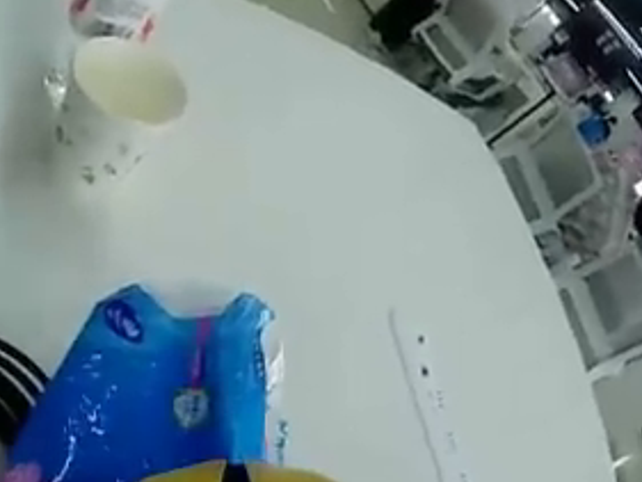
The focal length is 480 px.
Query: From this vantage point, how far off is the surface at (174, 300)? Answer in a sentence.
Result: It's roughly 28.4 centimeters from the lens.
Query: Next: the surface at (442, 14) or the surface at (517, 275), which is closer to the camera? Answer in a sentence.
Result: It looks like the surface at (517, 275) is nearer.
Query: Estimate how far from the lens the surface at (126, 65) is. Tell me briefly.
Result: 24.9 centimeters from the camera.
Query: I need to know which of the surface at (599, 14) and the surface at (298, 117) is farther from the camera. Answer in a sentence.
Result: The more distant is the surface at (599, 14).
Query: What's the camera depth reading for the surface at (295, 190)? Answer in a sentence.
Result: I'd estimate 43.0 centimeters.
